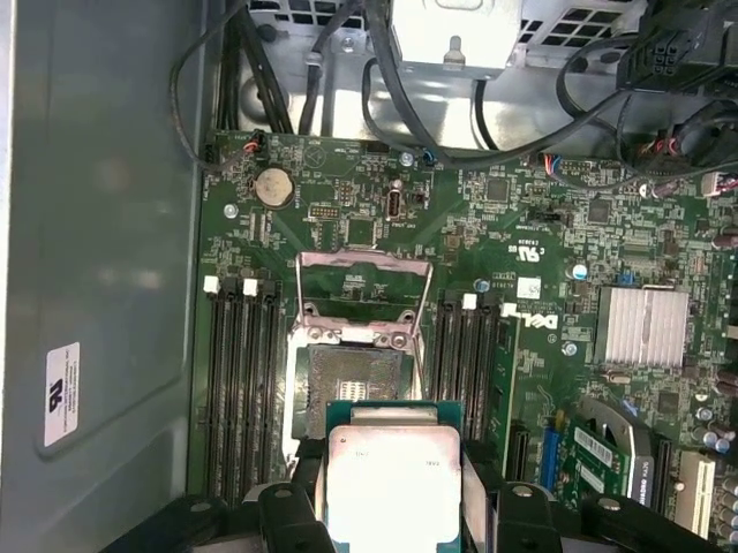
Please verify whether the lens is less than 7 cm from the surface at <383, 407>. Nope.
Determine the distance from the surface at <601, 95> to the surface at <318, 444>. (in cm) 25.6 cm
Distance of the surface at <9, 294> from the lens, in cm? It's 11.8 cm away.
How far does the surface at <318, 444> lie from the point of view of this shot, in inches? Roughly 5.7 in.
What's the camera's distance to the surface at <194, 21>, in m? That's 0.229 m.
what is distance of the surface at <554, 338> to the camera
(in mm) Its depth is about 260 mm.
